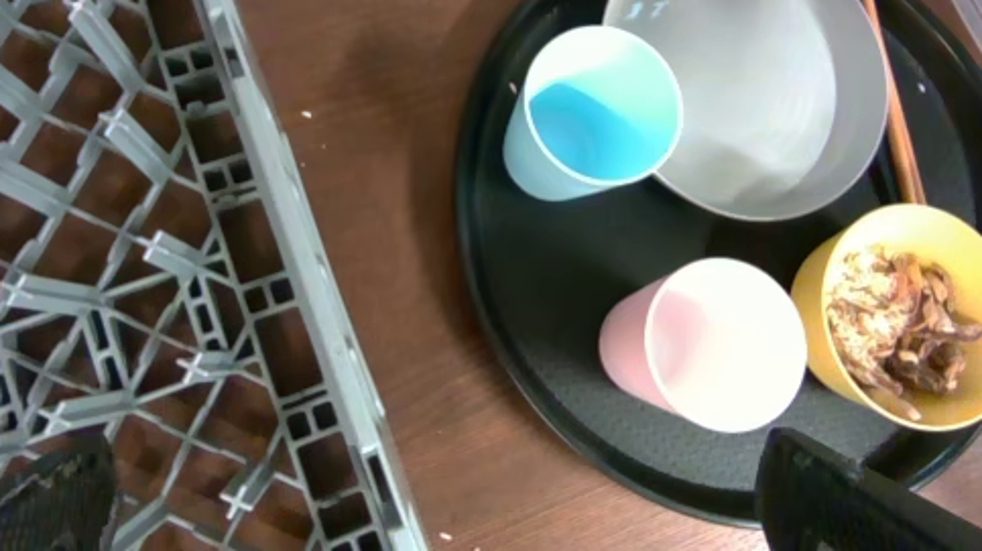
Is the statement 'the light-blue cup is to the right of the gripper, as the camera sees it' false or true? true
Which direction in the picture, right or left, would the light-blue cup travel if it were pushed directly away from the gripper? right
